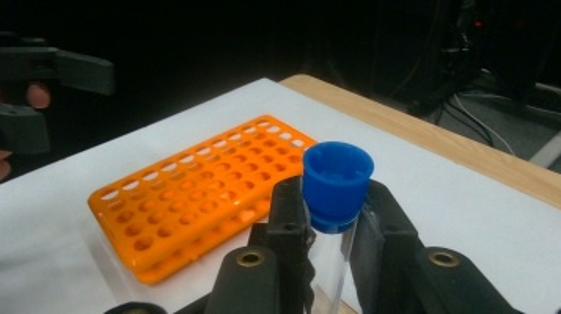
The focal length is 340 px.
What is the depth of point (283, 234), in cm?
6.7
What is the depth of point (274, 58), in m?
1.549
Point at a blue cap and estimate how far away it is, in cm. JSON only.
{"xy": [337, 184], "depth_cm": 6.6}
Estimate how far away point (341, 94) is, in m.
0.641
